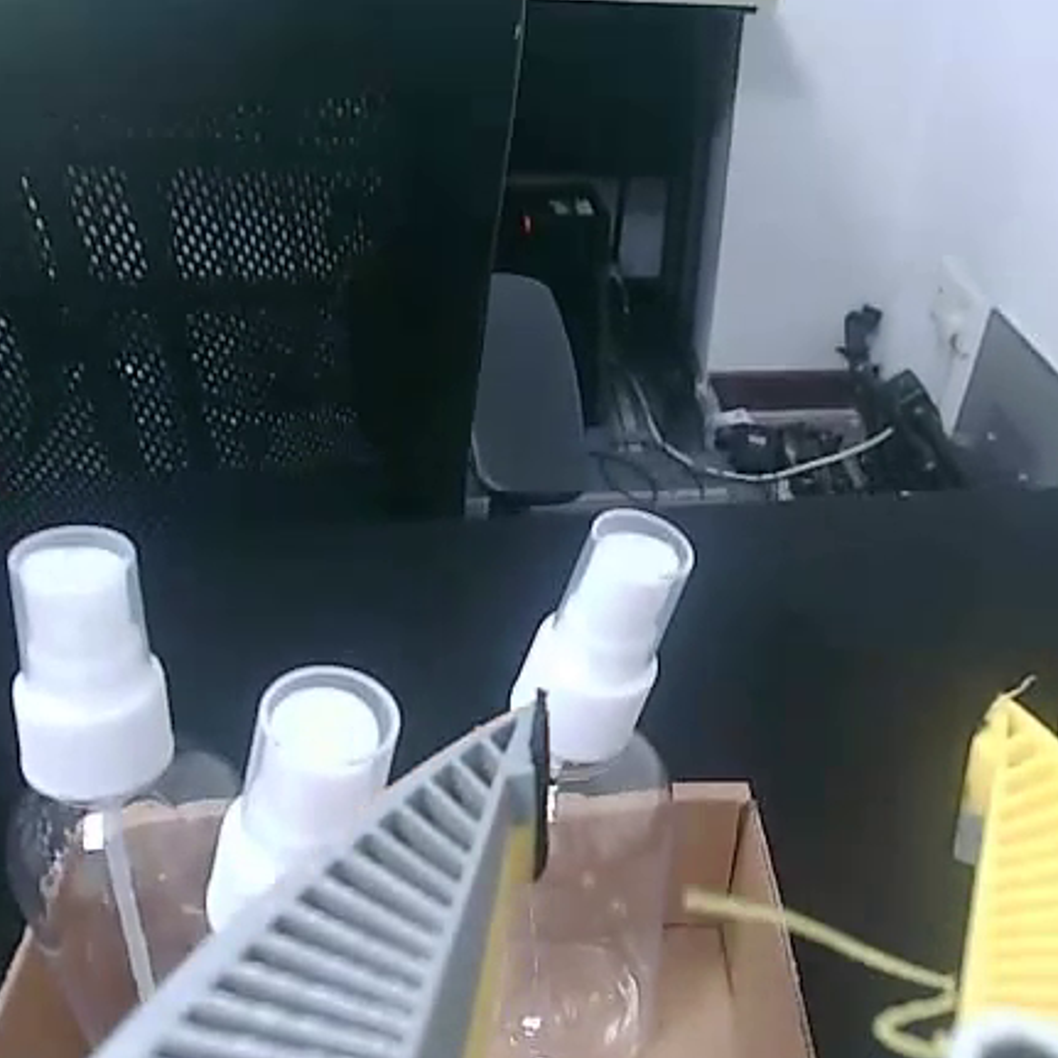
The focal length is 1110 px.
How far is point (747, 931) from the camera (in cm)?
27.1
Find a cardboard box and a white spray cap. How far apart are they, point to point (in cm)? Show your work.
Cardboard box: pixel (732, 1046), depth ≈ 27.3 cm
White spray cap: pixel (94, 718), depth ≈ 17.6 cm
Offset in the image plane ≈ 14.1 cm
Depth offset = 27.3 - 17.6 = 9.7 cm
Distance = √(offset in the image plane² + depth offset²) = √(14.1² + 9.7²) = 17.1 cm
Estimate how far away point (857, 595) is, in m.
0.425
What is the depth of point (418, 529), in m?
0.442
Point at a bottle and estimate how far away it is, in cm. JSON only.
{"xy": [114, 821], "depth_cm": 18.7}
